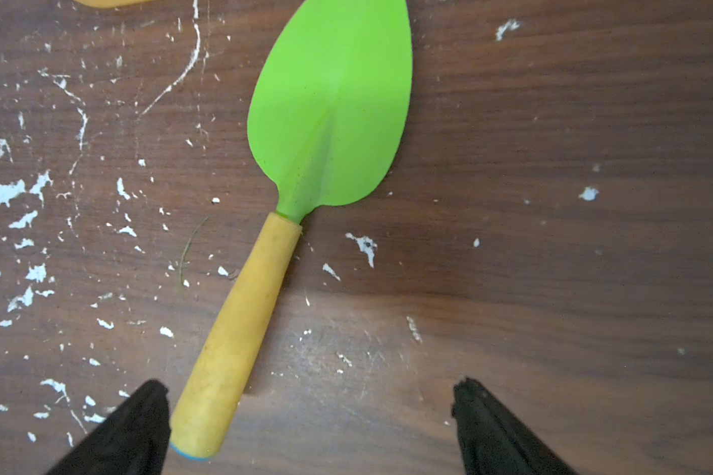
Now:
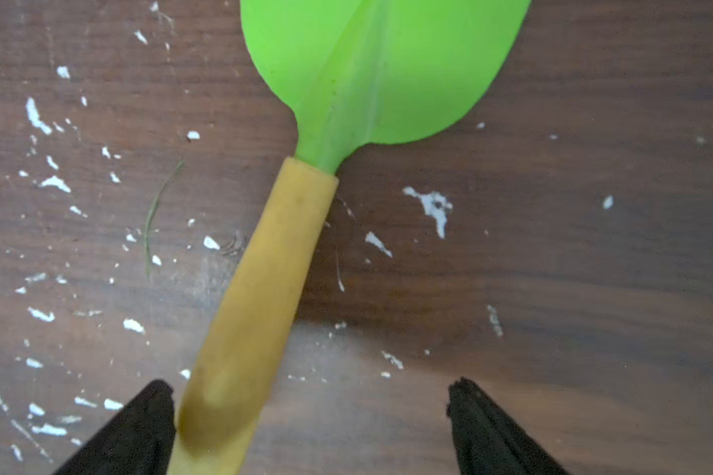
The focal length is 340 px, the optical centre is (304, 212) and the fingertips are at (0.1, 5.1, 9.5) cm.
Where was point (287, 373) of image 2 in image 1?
[270, 370]
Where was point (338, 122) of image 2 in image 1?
[301, 191]
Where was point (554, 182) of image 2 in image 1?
[440, 229]
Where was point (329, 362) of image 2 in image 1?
[299, 361]
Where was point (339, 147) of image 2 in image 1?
[303, 207]
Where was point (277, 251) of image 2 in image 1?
[258, 272]
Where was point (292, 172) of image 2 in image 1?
[272, 221]
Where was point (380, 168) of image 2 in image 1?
[330, 221]
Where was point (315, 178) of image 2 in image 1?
[286, 225]
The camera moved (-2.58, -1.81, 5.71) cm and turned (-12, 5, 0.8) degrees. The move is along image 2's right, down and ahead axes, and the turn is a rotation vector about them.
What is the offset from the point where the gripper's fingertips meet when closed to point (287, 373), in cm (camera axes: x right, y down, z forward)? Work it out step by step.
In image 1: (270, 370)
Lens distortion: small
Without the rotation = (270, 370) rotated by (12, -5, -0.8) degrees = (245, 292)
Shift in y = 292 - 373 = -81 px
Pixels from centre = 292 - 212 = 80 px
Depth = (focal length * move down - pixels from centre * move ahead) / shift = (340 * (-1.81) - 80 * 5.71) / (-81) = (-615.4 - 456.8) / (-81) = -1072.2 / (-81) = 13.2 cm
Right of the camera ≈ -0.7 cm
Down from the camera ≈ 5.9 cm
From the fingertips = (right, down, depth) - fingertips = (-0.7, 5.9, 13.2) - (0.1, 5.1, 9.5) = (-0.8, 0.8, 3.7) cm
Is that point where the fingertips would close? no
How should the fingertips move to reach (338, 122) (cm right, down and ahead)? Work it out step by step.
In image 1: (301, 191)
Lens distortion: small
Without the rotation = (301, 191) rotated by (12, -5, -0.8) degrees = (270, 117)
Shift in x = 270 - 338 = -68 px
Pixels from centre = 270 - 304 = -34 px
Depth = (focal length * move right - pixels from centre * move ahead) / shift = (340 * (-2.58) - (-34) * 5.71) / (-68) = (-877.2 - (-194.14)) / (-68) = -683.06 / (-68) = 10.0 cm
Right of the camera = (x - centre x) * depth / focal length = (338 - 304) * 10.0 / 340 = 1.0 cm
Down from the camera = (y - centre y) * depth / focal length = (122 - 212) * 10.0 / 340 = -2.6 cm
From the fingertips = (right, down, depth) - fingertips = (1.0, -2.6, 10.0) - (0.1, 5.1, 9.5) = (0.9, -7.7, 0.5) cm
Is that point where the fingertips would close? no
